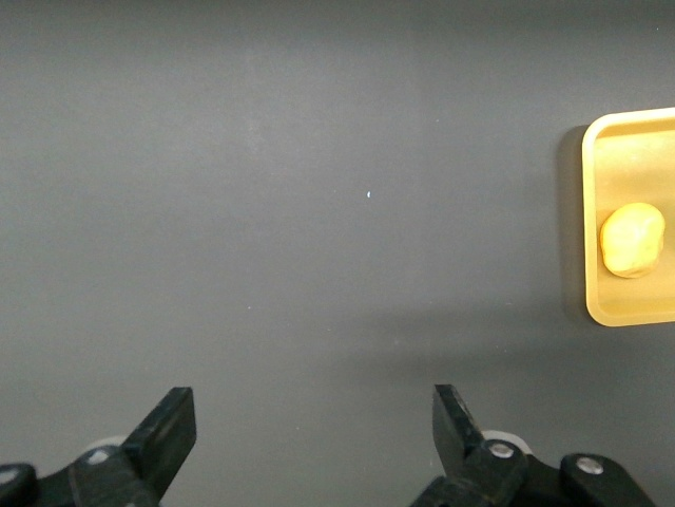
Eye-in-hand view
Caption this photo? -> Gripper near a yellow tray
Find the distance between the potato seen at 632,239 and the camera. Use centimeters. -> Around 47.9 centimetres
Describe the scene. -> A plain grey surface fills most of the view, with two black gripper fingers reaching in from the bottom edge. At the right, partly cut off by the frame, is a yellow tray holding a smooth, rounded yellow object.
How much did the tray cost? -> The photo can't show what the tray cost.
